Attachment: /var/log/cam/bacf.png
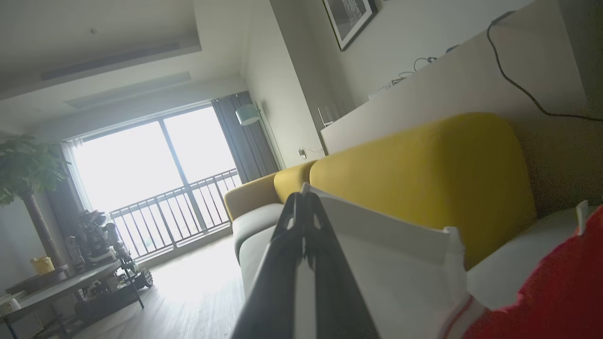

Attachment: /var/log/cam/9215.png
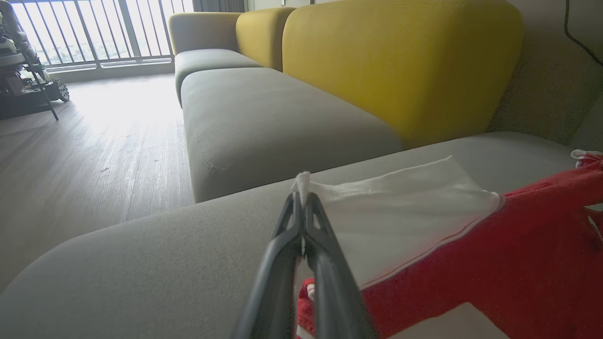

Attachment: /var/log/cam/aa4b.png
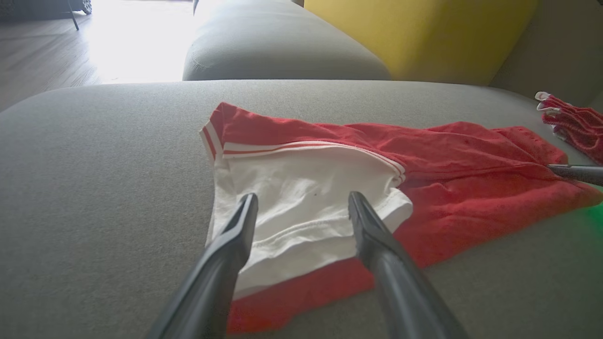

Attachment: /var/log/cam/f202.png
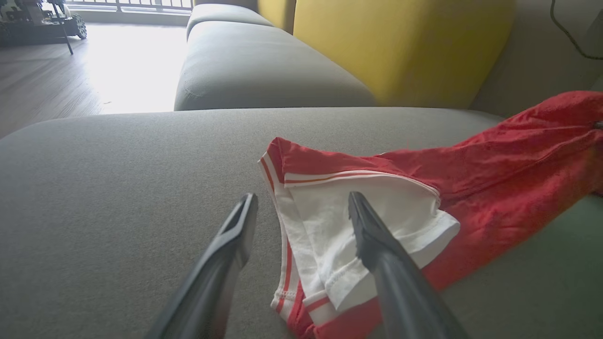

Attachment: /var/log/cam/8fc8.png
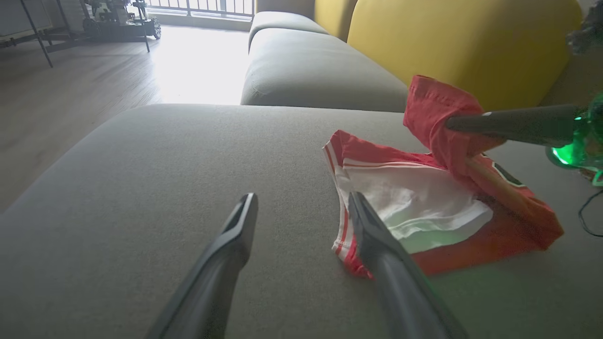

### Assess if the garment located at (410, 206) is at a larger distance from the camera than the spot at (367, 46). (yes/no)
no

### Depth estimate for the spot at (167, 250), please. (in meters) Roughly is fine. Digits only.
0.2

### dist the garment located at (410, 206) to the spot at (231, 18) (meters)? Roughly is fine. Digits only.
3.9

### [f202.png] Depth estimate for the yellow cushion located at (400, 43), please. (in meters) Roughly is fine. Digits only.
0.7

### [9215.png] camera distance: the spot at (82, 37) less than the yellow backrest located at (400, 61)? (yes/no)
no

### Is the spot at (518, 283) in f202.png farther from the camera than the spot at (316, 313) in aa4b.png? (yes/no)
yes

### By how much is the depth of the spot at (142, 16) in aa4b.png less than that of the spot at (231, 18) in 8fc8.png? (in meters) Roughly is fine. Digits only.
1.1

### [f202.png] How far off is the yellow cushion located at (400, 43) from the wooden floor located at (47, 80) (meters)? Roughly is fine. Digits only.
2.0

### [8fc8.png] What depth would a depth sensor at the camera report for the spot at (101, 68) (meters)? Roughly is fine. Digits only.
1.6

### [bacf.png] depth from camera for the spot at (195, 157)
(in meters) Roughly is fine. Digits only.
3.7

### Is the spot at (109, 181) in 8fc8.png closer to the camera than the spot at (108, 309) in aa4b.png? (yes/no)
no

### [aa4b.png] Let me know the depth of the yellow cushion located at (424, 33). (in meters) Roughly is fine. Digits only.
0.6

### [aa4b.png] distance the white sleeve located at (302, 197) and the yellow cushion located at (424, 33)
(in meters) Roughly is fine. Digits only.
0.7

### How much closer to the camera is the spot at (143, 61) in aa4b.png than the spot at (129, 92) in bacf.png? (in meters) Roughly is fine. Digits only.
1.8

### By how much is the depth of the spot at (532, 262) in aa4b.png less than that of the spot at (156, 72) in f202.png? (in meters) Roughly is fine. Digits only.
1.4

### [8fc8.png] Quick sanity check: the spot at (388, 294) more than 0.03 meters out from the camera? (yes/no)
yes

